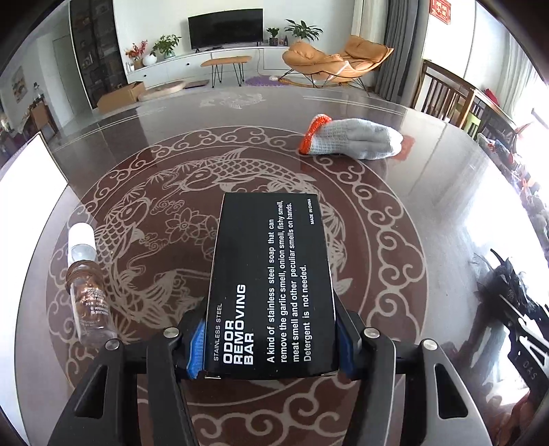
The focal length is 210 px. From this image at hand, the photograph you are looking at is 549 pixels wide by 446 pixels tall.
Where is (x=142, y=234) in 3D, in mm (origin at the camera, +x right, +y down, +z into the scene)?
(-102, -2, 149)

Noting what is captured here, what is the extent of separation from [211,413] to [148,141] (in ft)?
0.996

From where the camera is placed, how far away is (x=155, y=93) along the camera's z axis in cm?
171.0

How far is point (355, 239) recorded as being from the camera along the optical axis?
0.485ft

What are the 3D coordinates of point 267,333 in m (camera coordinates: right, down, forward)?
(-0.001, 0.041, 0.083)

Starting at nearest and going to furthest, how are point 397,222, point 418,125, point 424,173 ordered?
point 397,222
point 424,173
point 418,125

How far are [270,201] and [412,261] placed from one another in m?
0.119

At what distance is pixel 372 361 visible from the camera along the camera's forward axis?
0.058m

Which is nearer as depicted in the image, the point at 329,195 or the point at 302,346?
the point at 302,346

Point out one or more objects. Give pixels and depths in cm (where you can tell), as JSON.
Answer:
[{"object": "white container wall", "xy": [31, 178]}, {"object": "black box", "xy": [271, 285], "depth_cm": 9.4}, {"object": "small clear bottle", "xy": [88, 298]}, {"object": "grey glove", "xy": [353, 141], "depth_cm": 18.0}]

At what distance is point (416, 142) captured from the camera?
9.62 inches

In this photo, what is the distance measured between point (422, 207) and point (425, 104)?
86.54 inches

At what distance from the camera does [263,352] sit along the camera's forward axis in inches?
3.07

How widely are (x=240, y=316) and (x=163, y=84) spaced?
2.940 m

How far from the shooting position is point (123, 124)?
0.287 metres

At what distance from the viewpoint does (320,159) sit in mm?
200

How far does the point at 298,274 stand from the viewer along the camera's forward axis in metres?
0.097
